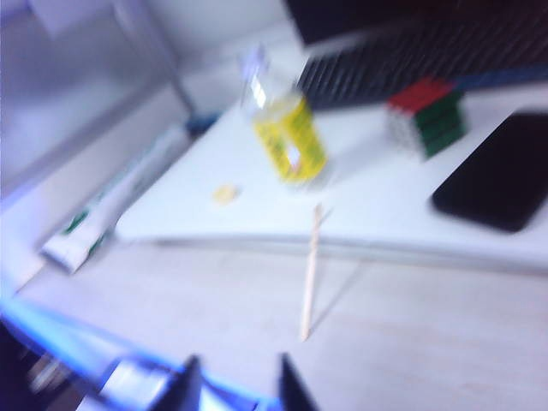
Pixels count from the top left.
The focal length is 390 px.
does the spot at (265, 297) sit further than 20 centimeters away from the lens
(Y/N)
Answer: Y.
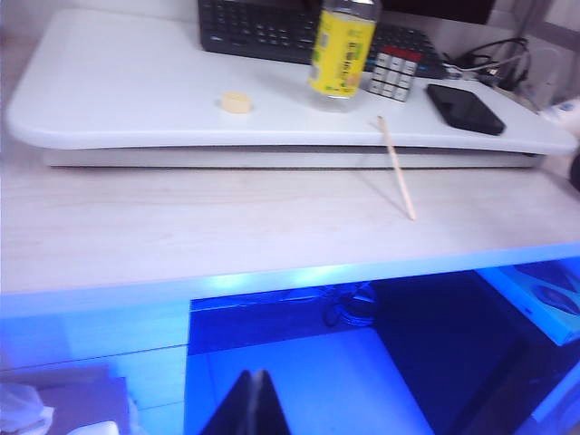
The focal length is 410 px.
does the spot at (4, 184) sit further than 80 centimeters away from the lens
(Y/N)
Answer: N.
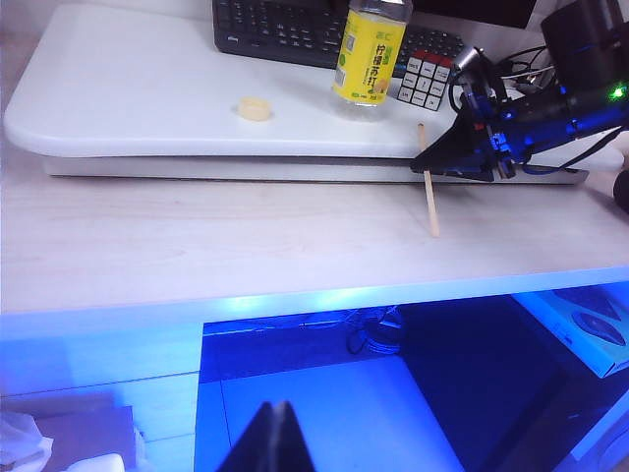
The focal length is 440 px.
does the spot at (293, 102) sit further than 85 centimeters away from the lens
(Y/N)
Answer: N.
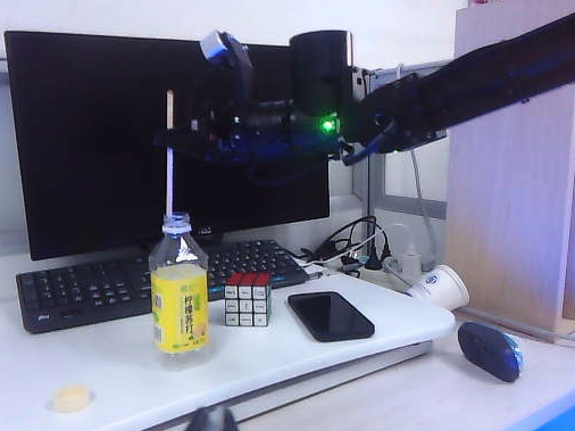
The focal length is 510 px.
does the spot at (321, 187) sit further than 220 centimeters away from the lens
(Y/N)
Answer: N.
